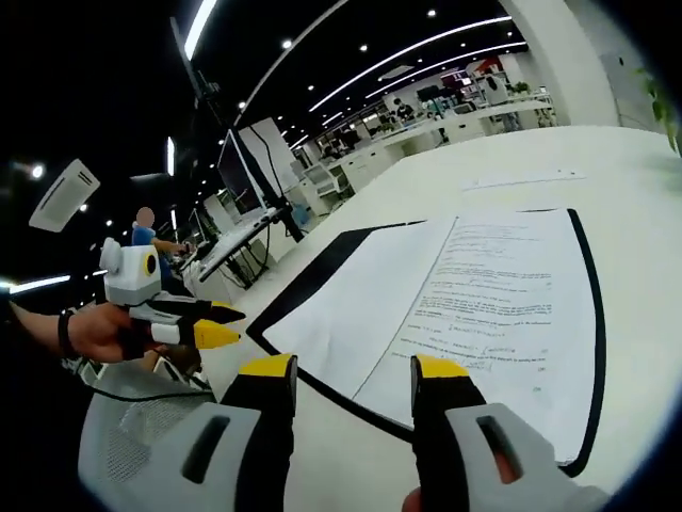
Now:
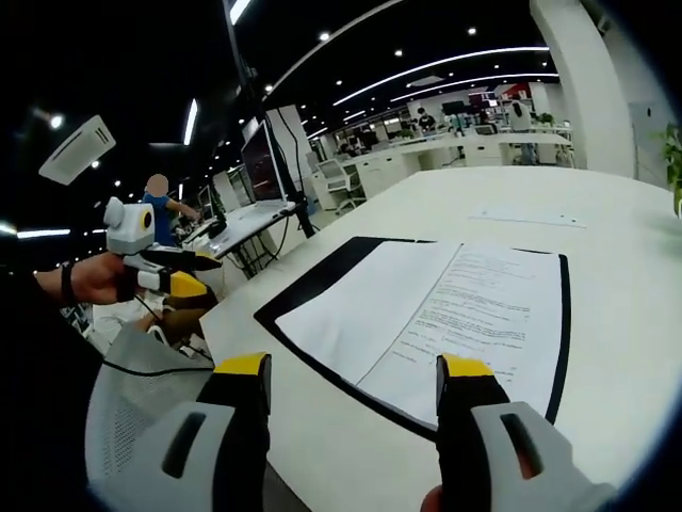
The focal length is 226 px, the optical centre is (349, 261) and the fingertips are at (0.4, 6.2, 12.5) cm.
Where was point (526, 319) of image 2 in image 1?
[549, 287]
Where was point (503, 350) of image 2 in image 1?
[528, 330]
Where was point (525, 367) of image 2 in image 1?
[558, 347]
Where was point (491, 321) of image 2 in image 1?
[507, 297]
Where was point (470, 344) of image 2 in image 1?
[486, 329]
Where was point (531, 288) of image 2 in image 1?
[544, 250]
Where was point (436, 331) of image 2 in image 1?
[441, 319]
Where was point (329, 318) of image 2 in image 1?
[319, 323]
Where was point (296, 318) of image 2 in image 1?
[285, 328]
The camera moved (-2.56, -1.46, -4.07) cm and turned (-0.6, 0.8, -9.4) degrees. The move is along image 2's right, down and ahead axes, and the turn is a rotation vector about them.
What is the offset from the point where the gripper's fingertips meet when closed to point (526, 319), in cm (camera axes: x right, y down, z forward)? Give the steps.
Same point in image 1: (549, 287)
Lens distortion: noticeable, but triangulation still works here
Corrected for the turn = (549, 287) rotated by (0.6, -0.8, 9.4) degrees = (536, 316)
Disparity in x = 536 - 526 = 10 px
Pixels from centre = 536 - 349 = 187 px
Depth = (focal length * move right - pixels from centre * move ahead) / disparity = (226 * (-2.56) - 187 * (-4.07)) / 10 = (-578.56 - (-761.09)) / 10 = 182.53 / 10 = 18.3 cm
Right of the camera ≈ 19.2 cm
Down from the camera ≈ 6.3 cm
From the fingertips = (right, down, depth) - fingertips = (19.2, 6.3, 18.3) - (0.4, 6.2, 12.5) = (18.8, 0.1, 5.8) cm
If I closed now, would that point be between the fingertips? no
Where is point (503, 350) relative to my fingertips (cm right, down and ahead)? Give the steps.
Same point in image 1: (528, 330)
Lens distortion: too large to triangulate
Estimated depth ≈ 17.6 cm
Right of the camera ≈ 15.5 cm
Down from the camera ≈ 9.0 cm
From the fingertips = (right, down, depth) - fingertips = (15.5, 9.0, 17.6) - (0.4, 6.2, 12.5) = (15.1, 2.8, 5.1) cm
If I closed now, would that point be between the fingertips? no
